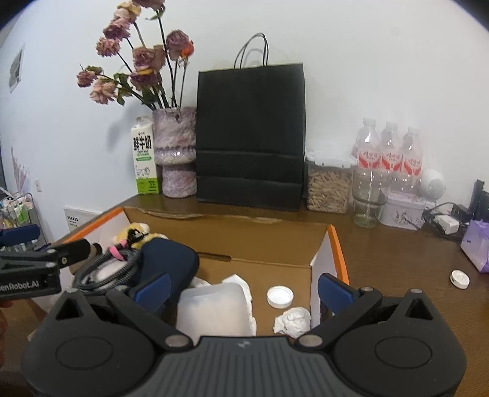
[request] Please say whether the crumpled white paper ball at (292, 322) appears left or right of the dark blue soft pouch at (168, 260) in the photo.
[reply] right
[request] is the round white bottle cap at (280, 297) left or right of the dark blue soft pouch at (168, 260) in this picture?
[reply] right
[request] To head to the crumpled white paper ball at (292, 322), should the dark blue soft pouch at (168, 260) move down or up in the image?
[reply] down
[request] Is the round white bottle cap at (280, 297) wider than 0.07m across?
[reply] nope
